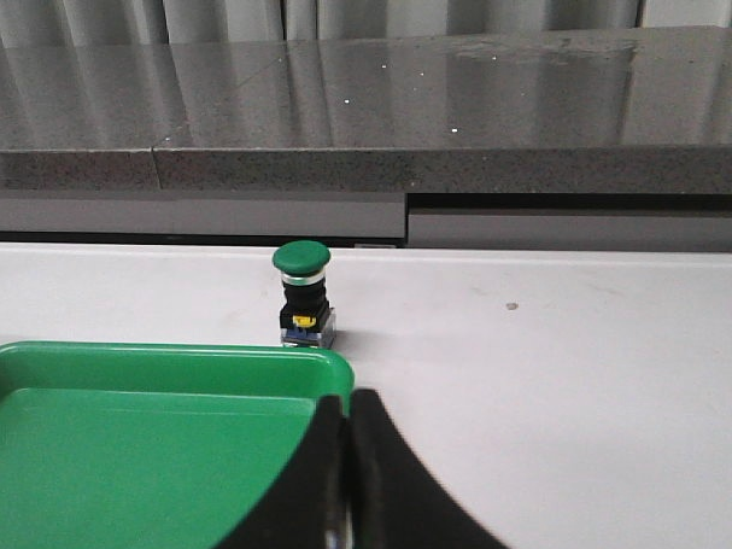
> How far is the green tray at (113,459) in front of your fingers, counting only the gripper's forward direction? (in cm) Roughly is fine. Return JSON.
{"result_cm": 18}
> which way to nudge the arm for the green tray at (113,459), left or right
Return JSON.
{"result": "left"}
